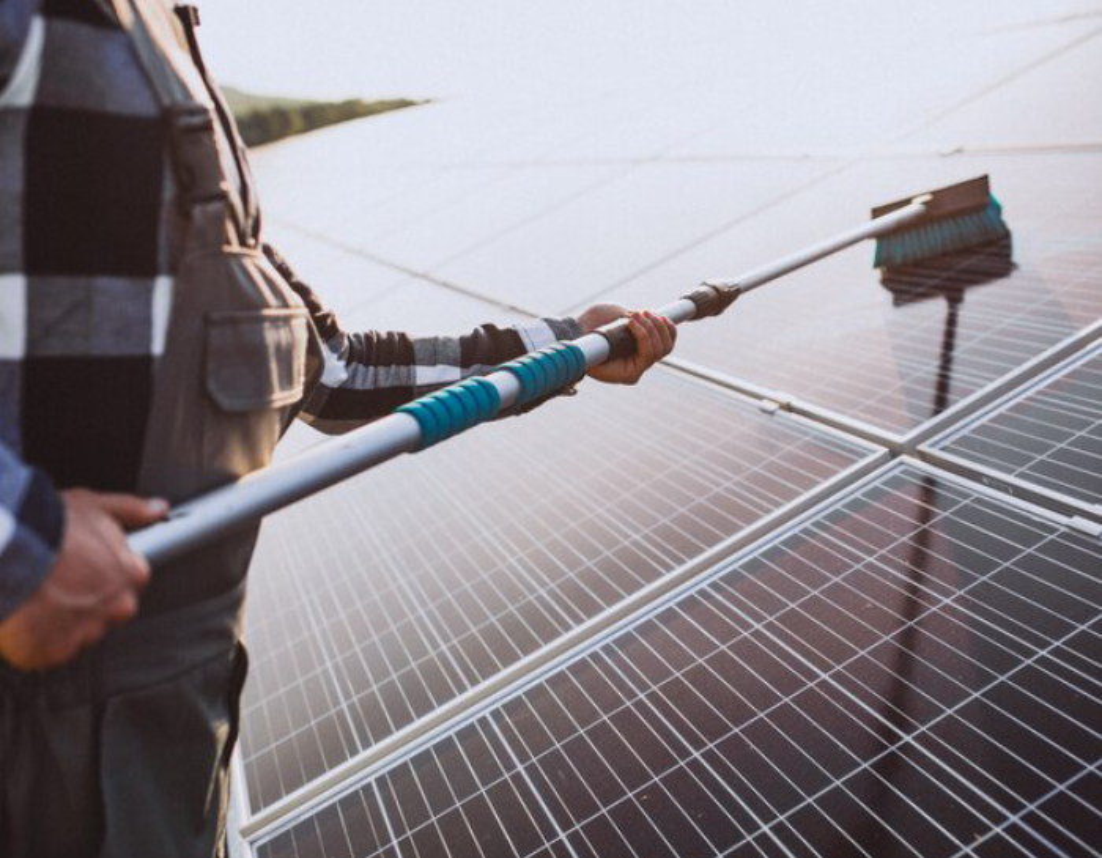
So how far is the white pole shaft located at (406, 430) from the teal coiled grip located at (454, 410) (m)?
I'd say 0.095 m.
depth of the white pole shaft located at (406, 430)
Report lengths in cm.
I'd say 194.3 cm.
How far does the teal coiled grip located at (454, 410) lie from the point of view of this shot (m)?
Close to 1.999 m.
